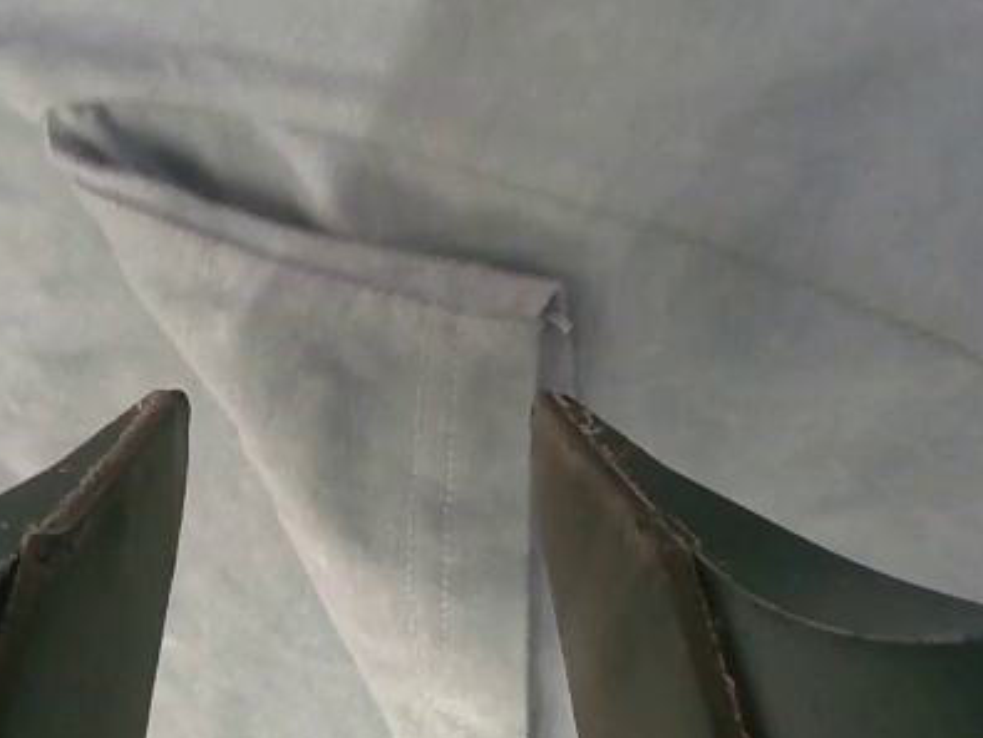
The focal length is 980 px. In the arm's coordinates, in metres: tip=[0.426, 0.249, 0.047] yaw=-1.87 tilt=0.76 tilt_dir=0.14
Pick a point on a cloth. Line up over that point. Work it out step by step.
Cloth: at (664, 50)
Going straight down, the gripper lands at: (402, 377)
Gap right in the image ≈ 0.040 m
Gap up in the image ≈ 0.054 m
Image right, in the arm's axes = (cos(yaw), sin(yaw)) = (cos(-1.87), sin(-1.87)) = (-0.295, -0.956)
Image up, in the arm's axes = (-sin(yaw), cos(yaw)) = (0.956, -0.295)
Move = gap right × image right + gap up × image up = 0.040 × (-0.295, -0.956) + 0.054 × (0.956, -0.295) = (0.040, -0.054) m
New position = tip + move = (0.426, 0.249) + (0.040, -0.054) = (0.466, 0.195) m
Distance to move = √(0.040² + (-0.054)²) = 0.067 m
Lined up to begin with (within 0.02 m)? 0.067 ≥ 0.02, so no
